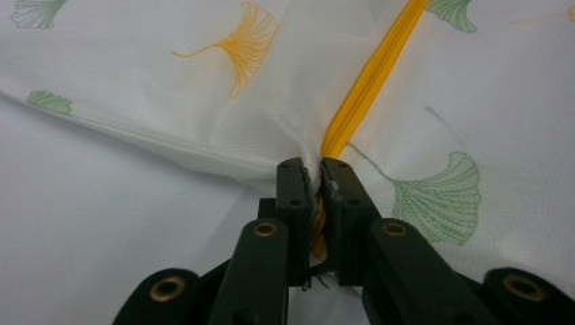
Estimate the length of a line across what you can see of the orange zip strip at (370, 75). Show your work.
True span: about 1.2 cm
Edge pixels: (362, 71), (383, 83)
Span in pixels = sqrt((383 - 362)^2 + (83 - 71)^2) = 24 px
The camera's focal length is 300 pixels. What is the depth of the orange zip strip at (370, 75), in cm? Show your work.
Depth = focal length * true span / span in pixels = 300 * 1.2 / 24 = 15.0 cm
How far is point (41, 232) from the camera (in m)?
0.124
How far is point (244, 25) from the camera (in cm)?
17.5
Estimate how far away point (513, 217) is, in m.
0.123
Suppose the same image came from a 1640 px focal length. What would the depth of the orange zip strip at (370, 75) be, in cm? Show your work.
Depth = focal length * true span / span in pixels = 1640 * 1.2 / 24 = 82.0 cm
